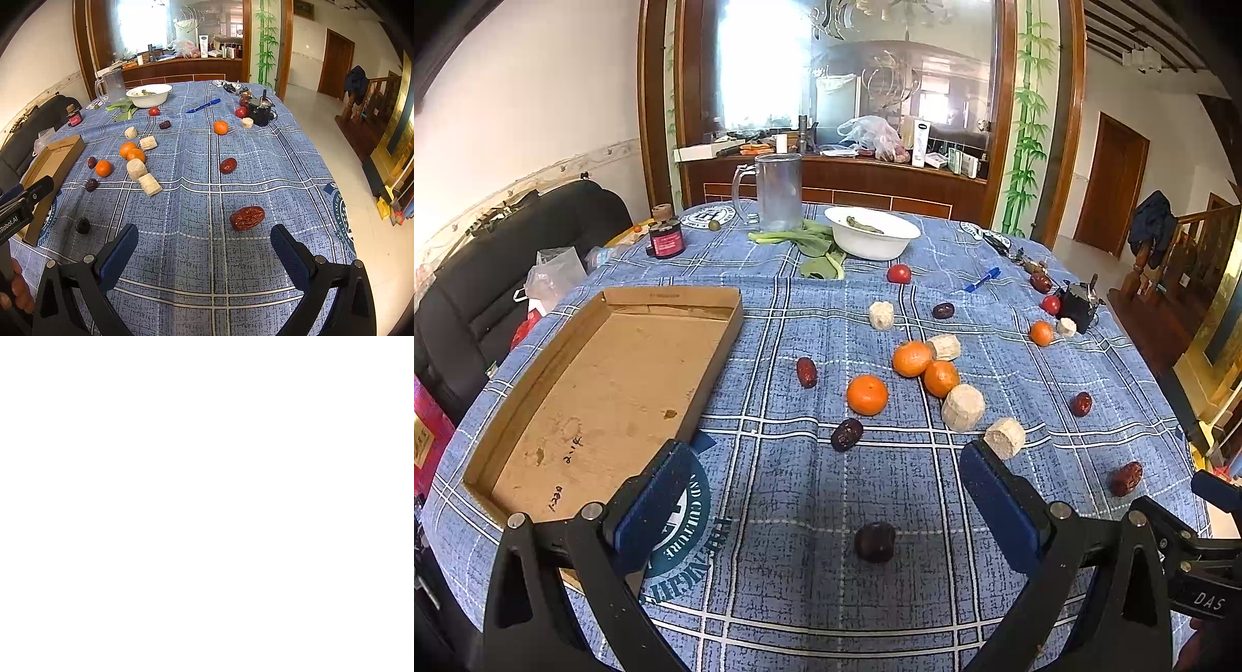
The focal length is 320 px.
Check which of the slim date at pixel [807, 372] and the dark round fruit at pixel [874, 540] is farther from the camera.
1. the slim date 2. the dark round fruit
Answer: 1.
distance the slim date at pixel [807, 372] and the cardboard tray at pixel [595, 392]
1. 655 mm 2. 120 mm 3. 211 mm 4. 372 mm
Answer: 3.
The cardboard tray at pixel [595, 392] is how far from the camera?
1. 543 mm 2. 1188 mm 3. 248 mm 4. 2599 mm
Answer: 3.
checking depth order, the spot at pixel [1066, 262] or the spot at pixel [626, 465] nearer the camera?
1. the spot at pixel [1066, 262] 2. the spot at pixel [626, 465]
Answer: 2.
